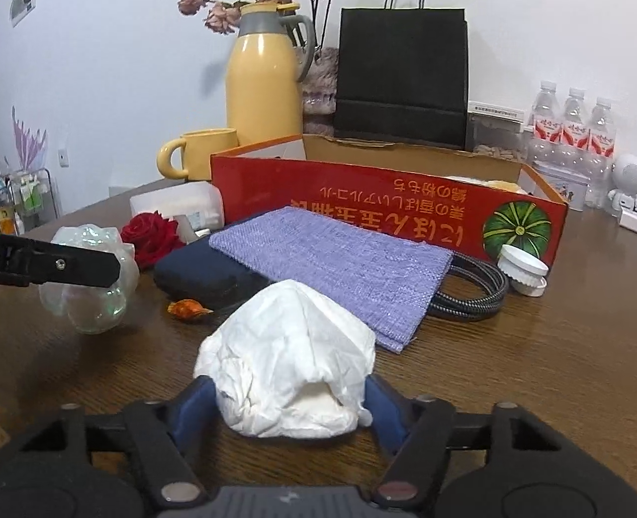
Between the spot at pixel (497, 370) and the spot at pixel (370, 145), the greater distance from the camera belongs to the spot at pixel (370, 145).
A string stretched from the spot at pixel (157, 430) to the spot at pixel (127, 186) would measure one hundred thirty-seven centimetres.
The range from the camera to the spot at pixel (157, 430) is seven centimetres.
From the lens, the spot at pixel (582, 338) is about twenty-one centimetres away.
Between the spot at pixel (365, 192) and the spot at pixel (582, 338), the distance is twenty centimetres.
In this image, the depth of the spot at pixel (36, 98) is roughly one hundred thirty-one centimetres.
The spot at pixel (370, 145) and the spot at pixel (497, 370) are thirty-eight centimetres apart.
